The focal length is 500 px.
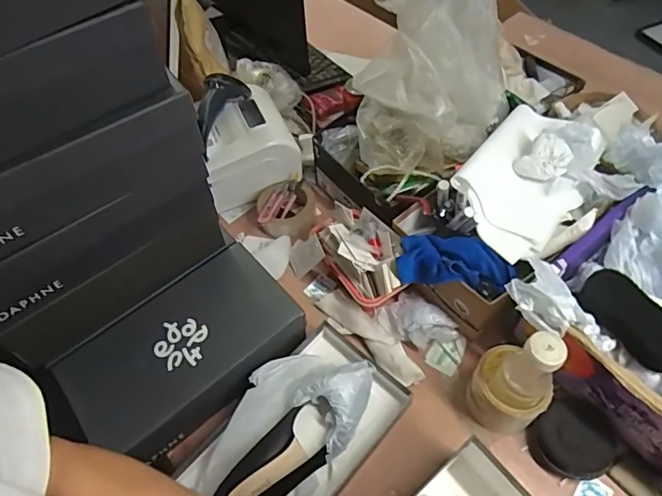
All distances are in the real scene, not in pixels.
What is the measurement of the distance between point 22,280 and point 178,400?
22.5 cm

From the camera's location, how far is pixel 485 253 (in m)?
0.712

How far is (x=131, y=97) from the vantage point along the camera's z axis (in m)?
0.484

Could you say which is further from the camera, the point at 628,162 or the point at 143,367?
the point at 628,162

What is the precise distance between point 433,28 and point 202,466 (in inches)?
26.63

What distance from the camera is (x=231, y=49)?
111.4 centimetres

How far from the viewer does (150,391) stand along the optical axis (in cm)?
62.4

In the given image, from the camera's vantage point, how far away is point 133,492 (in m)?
0.385

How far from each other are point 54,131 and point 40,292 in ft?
0.671

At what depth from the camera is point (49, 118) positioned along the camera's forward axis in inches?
17.50

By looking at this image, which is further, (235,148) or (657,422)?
(235,148)

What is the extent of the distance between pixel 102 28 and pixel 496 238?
554 millimetres

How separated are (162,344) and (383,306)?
0.320m

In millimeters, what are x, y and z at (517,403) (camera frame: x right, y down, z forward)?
(224, 187, 617)

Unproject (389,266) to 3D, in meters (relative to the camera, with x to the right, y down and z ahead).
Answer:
(0.084, 0.025, 0.716)

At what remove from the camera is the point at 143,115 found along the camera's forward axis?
492 millimetres

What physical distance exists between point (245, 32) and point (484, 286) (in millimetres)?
755

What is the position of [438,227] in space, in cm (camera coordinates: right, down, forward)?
(16.4, -3.2, 76.7)

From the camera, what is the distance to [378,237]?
2.451 feet

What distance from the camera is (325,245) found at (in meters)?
0.764

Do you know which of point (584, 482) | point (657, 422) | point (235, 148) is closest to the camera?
point (657, 422)

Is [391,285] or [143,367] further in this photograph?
[391,285]

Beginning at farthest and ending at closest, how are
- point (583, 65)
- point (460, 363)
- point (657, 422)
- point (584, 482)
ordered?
point (583, 65)
point (460, 363)
point (584, 482)
point (657, 422)
